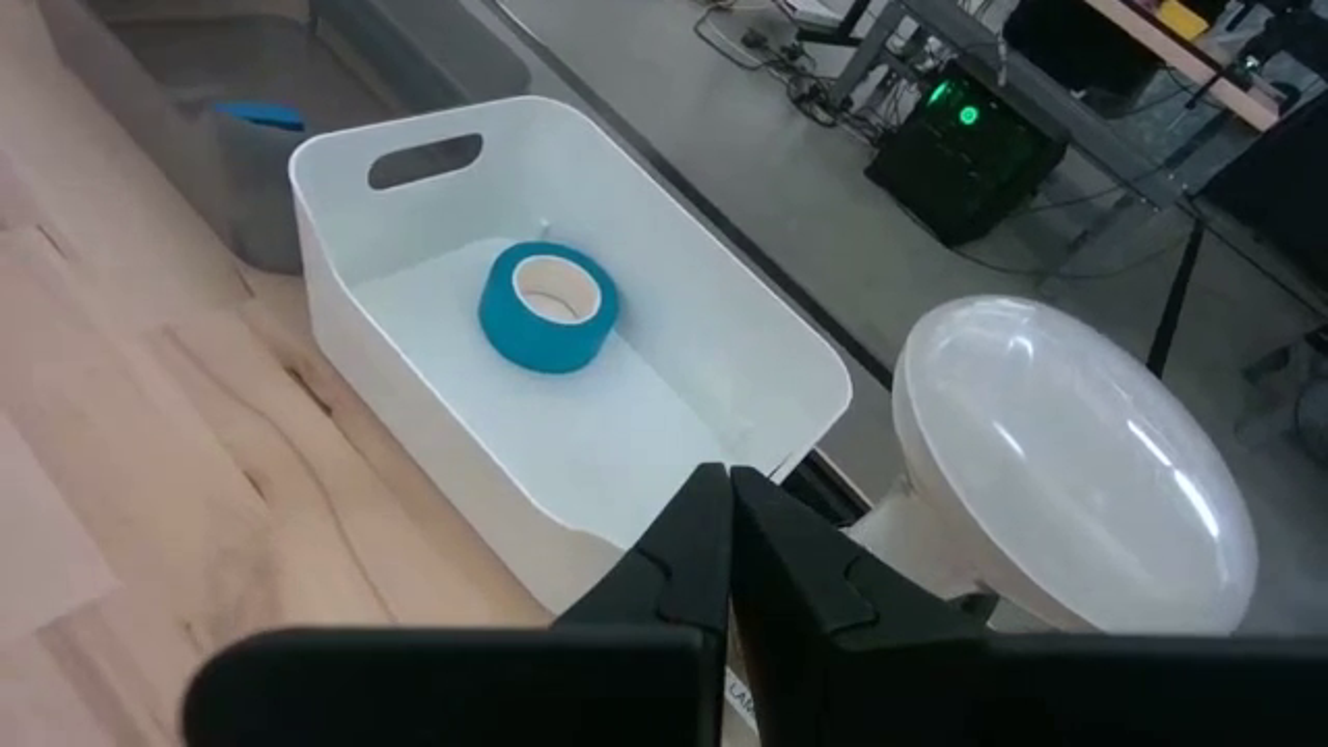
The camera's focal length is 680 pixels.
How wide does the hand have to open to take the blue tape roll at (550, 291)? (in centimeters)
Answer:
6.0 centimeters
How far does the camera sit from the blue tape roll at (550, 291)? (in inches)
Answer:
12.5 inches
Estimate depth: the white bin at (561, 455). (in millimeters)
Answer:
294 millimeters
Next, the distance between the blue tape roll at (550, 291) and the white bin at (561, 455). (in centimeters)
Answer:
7.9 centimeters
